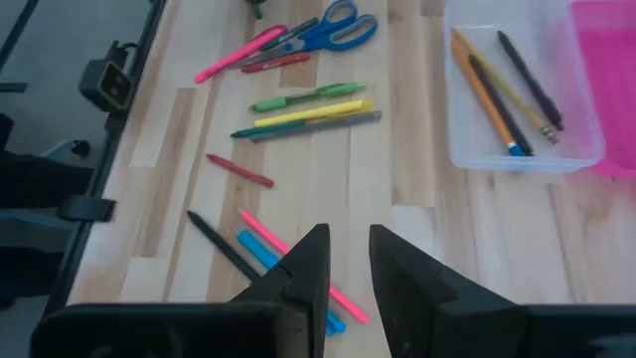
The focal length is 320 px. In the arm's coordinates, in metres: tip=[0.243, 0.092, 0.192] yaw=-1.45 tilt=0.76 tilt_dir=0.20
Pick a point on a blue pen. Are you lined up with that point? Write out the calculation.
Blue pen: at (252, 248)
Going straight down, the gripper lands at: (346, 286)
Offset right in the picture ~ -0.091 m
Offset up in the picture ~ 0.036 m
Picture right, in the arm's axes = (cos(yaw), sin(yaw)) = (cos(-1.45), sin(-1.45)) = (0.121, -0.993)
Picture up, in the arm's axes = (-sin(yaw), cos(yaw)) = (0.993, 0.121)
Move = offset right * picture right + offset up * picture up = -0.091 * (0.121, -0.993) + 0.036 * (0.993, 0.121) = (0.025, 0.095) m
Target = tip + move = (0.243, 0.092) + (0.025, 0.095) = (0.268, 0.187) m
Distance to move = sqrt(0.025**2 + 0.095**2) = 0.098 m
Lined up (within 0.02 m)? 0.098 >= 0.02, so no
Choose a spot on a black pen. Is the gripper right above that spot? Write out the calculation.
Black pen: at (547, 104)
Going straight down, the gripper lands at: (346, 286)
Offset right in the picture ~ 0.217 m
Offset up in the picture ~ 0.181 m
Picture right, in the arm's axes = (cos(yaw), sin(yaw)) = (cos(-1.45), sin(-1.45)) = (0.121, -0.993)
Picture up, in the arm's axes = (-sin(yaw), cos(yaw)) = (0.993, 0.121)
Move = offset right * picture right + offset up * picture up = 0.217 * (0.121, -0.993) + 0.181 * (0.993, 0.121) = (0.206, -0.194) m
Target = tip + move = (0.243, 0.092) + (0.206, -0.194) = (0.449, -0.102) m
Distance to move = sqrt(0.206**2 + (-0.194)**2) = 0.283 m
Lined up (within 0.02 m)? 0.283 >= 0.02, so no
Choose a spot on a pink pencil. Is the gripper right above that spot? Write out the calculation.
Pink pencil: at (276, 30)
Going straight down, the gripper lands at: (346, 286)
Offset right in the picture ~ -0.081 m
Offset up in the picture ~ 0.317 m
Picture right, in the arm's axes = (cos(yaw), sin(yaw)) = (cos(-1.45), sin(-1.45)) = (0.121, -0.993)
Picture up, in the arm's axes = (-sin(yaw), cos(yaw)) = (0.993, 0.121)
Move = offset right * picture right + offset up * picture up = -0.081 * (0.121, -0.993) + 0.317 * (0.993, 0.121) = (0.305, 0.119) m
Target = tip + move = (0.243, 0.092) + (0.305, 0.119) = (0.548, 0.211) m
Distance to move = sqrt(0.305**2 + 0.119**2) = 0.327 m
Lined up (within 0.02 m)? 0.327 >= 0.02, so no
